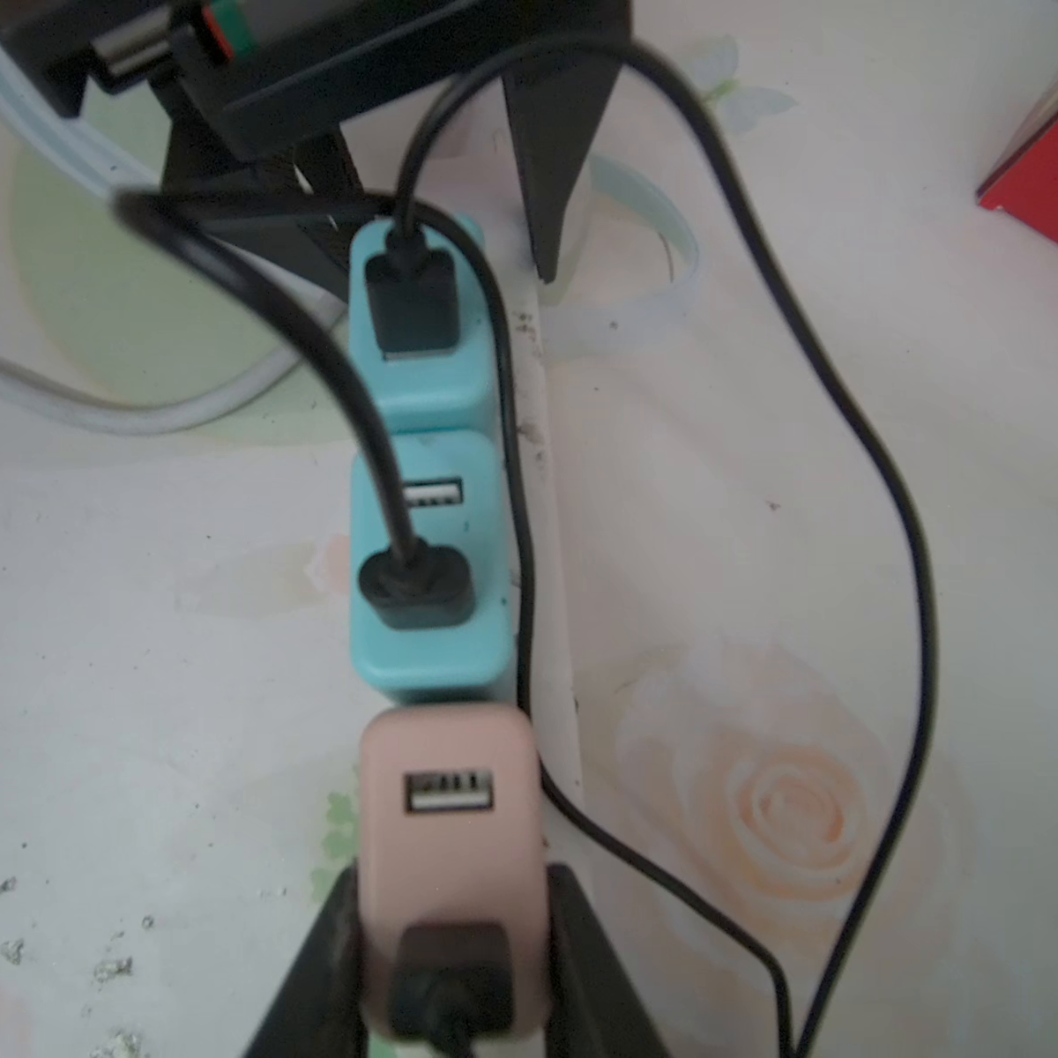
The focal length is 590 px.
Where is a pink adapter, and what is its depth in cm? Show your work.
Position in the image: (448, 787)
Endpoints: (357, 879), (546, 872)
Span in pixels = √((546 - 357)² + (879 - 872)²) = 189 px
Actual span ≈ 2.6 cm
Depth = focal length · actual span / span in pixels = 590 · 2.6 / 189 = 8.1 cm
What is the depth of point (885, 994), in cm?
14.2
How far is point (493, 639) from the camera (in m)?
0.09
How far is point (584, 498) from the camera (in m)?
0.17
